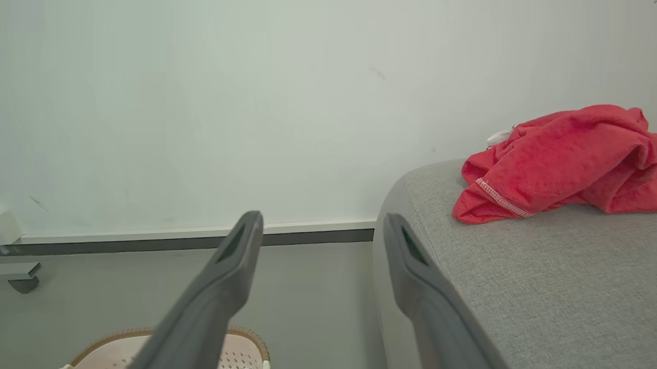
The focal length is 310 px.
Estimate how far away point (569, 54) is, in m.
0.598
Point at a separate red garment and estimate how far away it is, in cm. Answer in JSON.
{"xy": [578, 157], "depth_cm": 26.4}
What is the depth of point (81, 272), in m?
0.819
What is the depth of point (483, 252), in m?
0.291
